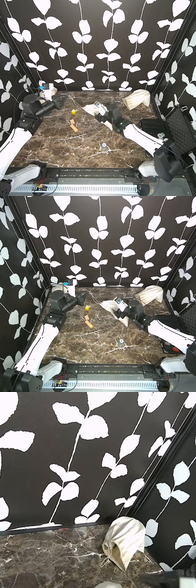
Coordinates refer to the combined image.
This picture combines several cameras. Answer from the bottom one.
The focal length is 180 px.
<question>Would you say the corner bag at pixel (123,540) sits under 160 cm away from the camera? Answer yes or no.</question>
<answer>Yes.</answer>
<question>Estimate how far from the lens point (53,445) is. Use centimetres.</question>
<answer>52.3</answer>
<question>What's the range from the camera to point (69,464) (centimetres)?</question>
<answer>59.0</answer>
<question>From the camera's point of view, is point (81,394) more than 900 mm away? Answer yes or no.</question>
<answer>No.</answer>
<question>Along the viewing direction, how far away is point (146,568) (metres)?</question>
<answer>0.715</answer>
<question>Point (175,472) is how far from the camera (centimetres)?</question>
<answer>83.0</answer>
